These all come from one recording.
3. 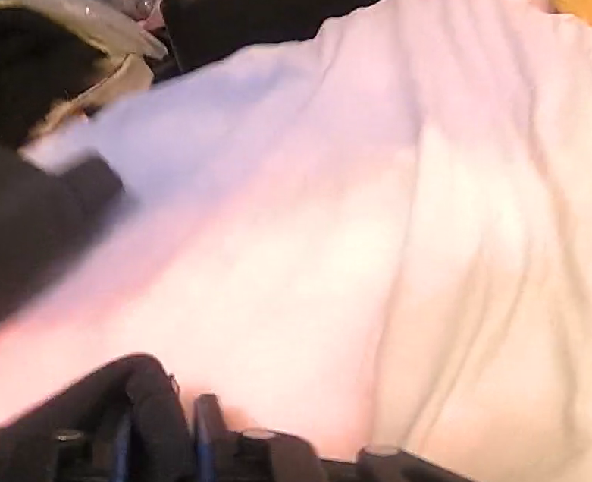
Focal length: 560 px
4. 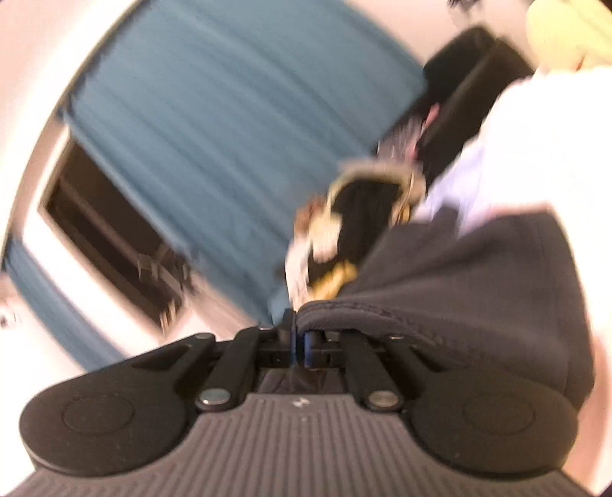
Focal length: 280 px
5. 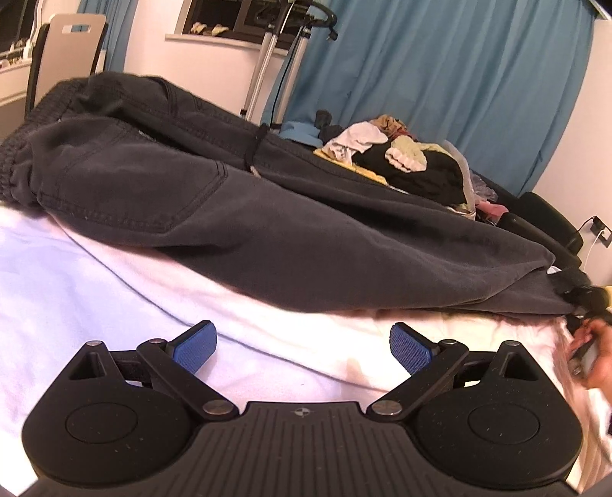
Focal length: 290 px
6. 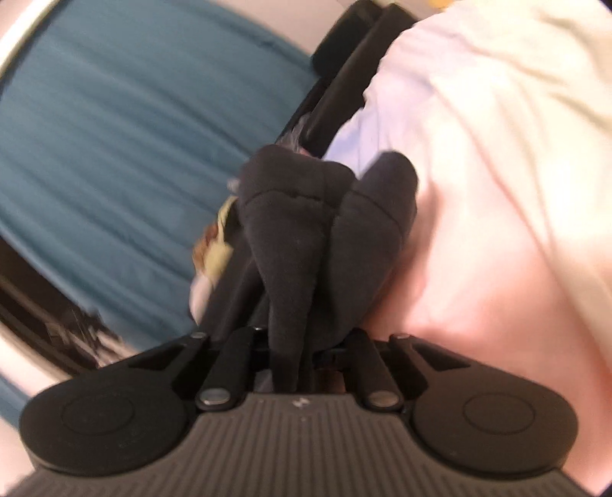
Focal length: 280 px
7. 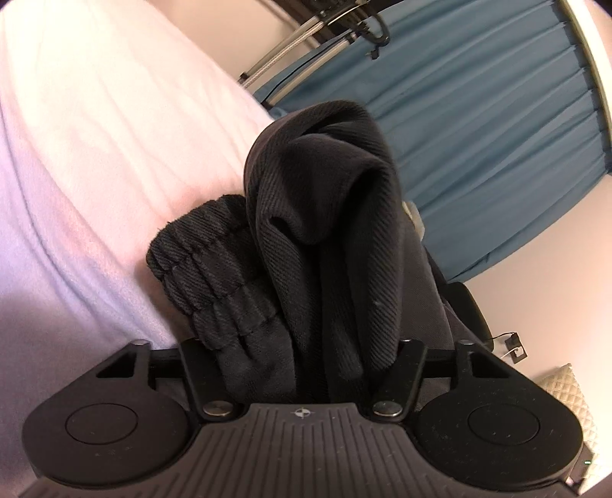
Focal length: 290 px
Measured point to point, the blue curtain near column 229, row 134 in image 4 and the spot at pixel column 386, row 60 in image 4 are nine hundred seventy-seven millimetres apart.
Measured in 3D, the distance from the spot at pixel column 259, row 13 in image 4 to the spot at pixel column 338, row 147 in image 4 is nine hundred fifty millimetres.
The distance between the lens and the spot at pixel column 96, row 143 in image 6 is one thousand forty-three millimetres.
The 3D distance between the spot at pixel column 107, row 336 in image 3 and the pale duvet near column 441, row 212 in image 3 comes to one hundred forty-one millimetres.
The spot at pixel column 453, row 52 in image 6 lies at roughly one hundred ninety-six millimetres from the camera.
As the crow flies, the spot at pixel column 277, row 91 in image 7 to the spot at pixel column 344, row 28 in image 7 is three hundred ninety-seven millimetres.
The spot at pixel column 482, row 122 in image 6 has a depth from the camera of one hundred thirty-four millimetres.
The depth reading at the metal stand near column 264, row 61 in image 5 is nine hundred thirty millimetres.
